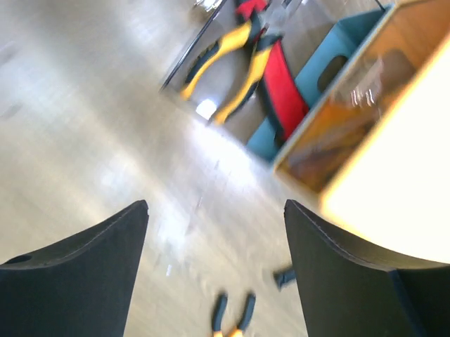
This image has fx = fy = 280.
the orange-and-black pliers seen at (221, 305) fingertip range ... 27 cm
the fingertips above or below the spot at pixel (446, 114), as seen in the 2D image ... below
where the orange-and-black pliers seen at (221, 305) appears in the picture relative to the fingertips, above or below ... below
